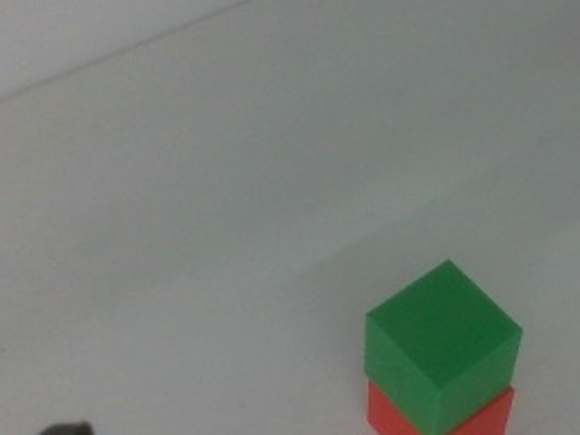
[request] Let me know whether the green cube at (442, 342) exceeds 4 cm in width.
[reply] yes
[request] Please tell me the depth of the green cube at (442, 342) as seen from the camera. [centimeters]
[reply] From where the picture was taken, the green cube at (442, 342) is about 44.5 cm away.
